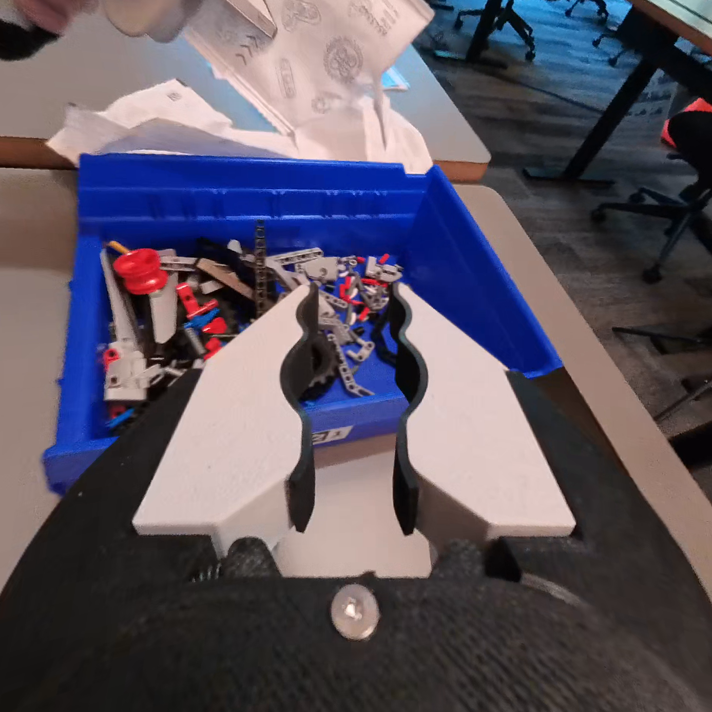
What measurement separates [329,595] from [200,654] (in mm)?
15

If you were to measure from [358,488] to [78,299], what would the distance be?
22.8cm

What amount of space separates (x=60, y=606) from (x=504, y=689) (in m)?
0.055

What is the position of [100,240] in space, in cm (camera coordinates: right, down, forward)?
(-19.5, -9.0, 30.8)

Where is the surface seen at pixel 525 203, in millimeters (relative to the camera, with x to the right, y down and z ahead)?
(790, -724, 1879)

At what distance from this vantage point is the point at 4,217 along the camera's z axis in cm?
34.8

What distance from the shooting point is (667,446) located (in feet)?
1.251

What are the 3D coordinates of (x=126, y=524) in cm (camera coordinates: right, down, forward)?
(-3.5, 2.5, 6.5)

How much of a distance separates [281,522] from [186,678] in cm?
2.9

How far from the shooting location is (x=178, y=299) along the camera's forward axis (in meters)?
0.307

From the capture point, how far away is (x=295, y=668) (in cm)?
4.8

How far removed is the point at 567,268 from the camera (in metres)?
1.681

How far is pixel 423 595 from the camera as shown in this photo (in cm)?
5.4

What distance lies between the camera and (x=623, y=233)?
1.920 meters

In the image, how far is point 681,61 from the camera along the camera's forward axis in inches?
51.66

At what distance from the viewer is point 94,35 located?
1.622 ft

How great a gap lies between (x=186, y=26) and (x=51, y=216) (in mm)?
254
